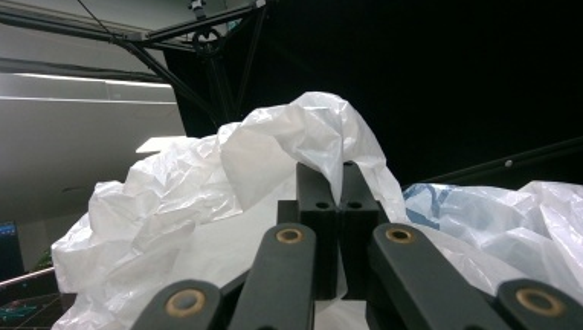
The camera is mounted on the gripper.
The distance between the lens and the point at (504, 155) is 1.013 meters.
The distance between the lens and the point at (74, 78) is 1.907 meters.
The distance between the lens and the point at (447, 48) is 1.077 meters.
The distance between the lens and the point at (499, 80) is 0.996 meters.
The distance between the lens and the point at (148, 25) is 1.935 meters.
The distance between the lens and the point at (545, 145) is 0.942 meters.
